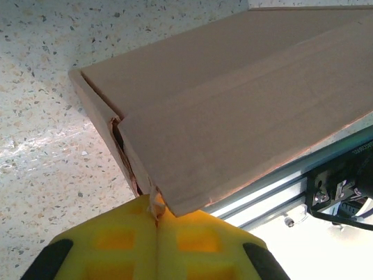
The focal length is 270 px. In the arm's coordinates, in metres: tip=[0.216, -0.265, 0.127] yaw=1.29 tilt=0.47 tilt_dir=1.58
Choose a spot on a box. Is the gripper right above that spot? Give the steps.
Box: at (230, 106)
Where the gripper would land: (86, 110)
Gap right in the picture ~ 0.031 m
Gap up in the picture ~ 0.034 m
Picture right, in the arm's axes = (cos(yaw), sin(yaw)) = (cos(1.29), sin(1.29)) = (0.277, 0.961)
Picture up, in the arm's axes = (-sin(yaw), cos(yaw)) = (-0.961, 0.277)
Move = gap right * picture right + gap up * picture up = 0.031 * (0.277, 0.961) + 0.034 * (-0.961, 0.277) = (-0.024, 0.039) m
Target = tip + move = (0.216, -0.265) + (-0.024, 0.039) = (0.192, -0.226) m
Distance to move = sqrt((-0.024)**2 + 0.039**2) = 0.046 m
Lined up (within 0.02 m)? 0.046 >= 0.02, so no
